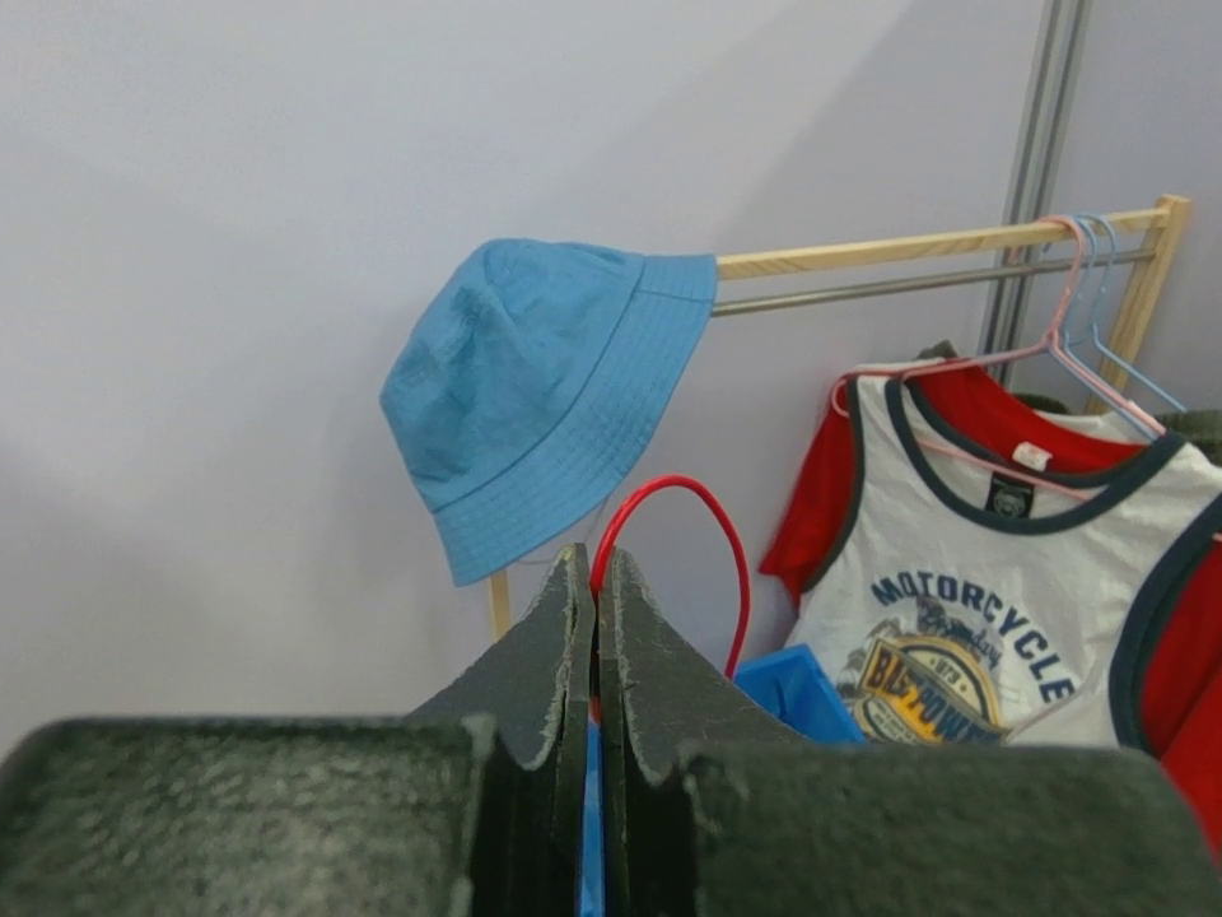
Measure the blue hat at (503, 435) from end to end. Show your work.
Physical size ≈ 21.7 cm
Opposite edges: (443, 548), (606, 247)
Size in pixels = √((606 − 443)² + (548 − 247)²) = 342 px
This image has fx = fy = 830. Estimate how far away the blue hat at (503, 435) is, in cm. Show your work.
Distance from the camera = focal length × physical size ÷ size in pixels = 830 × 21.7 ÷ 342 = 52.7 cm
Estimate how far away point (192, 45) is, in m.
0.519
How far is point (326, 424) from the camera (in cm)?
65.8
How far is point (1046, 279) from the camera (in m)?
0.851
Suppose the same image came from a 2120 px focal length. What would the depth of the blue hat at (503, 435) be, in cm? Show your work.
Distance from the camera = focal length × physical size ÷ size in pixels = 2120 × 21.7 ÷ 342 = 134.5 cm
